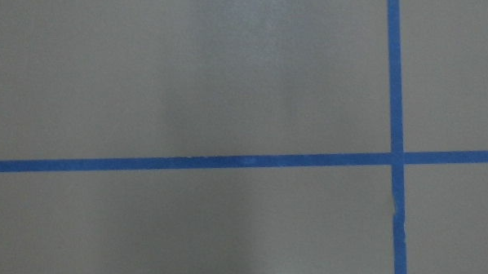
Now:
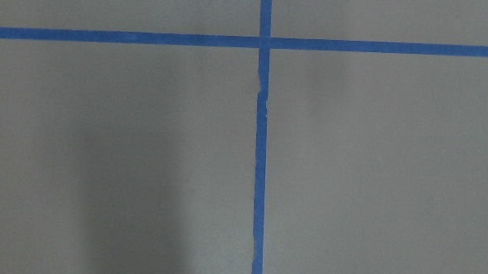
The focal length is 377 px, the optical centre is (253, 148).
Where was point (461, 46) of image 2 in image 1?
out of view
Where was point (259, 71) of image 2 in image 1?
[393, 190]
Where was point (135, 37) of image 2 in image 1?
[255, 160]
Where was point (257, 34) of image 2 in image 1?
[388, 150]
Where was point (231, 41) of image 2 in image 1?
[360, 158]
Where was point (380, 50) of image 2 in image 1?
out of view
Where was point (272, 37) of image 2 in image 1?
[405, 152]
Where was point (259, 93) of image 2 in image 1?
[394, 215]
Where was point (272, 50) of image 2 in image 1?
[406, 166]
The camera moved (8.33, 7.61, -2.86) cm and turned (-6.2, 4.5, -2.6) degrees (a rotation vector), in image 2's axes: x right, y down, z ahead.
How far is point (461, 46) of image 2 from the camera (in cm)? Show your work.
Same point in image 1: out of view, so can't triangulate
Depth by eye: about 35.6 cm
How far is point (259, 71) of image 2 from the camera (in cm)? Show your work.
Same point in image 1: (393, 190)
Lens distortion: small
Corrected for the turn = (393, 190) rotated by (6.2, -4.5, 2.6) degrees = (358, 154)
Disparity in x = 358 - 259 = 99 px
Pixels from centre = 358 - 253 = 105 px
Depth = (focal length * move right - pixels from centre * move ahead) / disparity = (377 * 8.33 - 105 * (-2.86)) / 99 = (3140.41 - (-300.3)) / 99 = 3440.71 / 99 = 34.8 cm
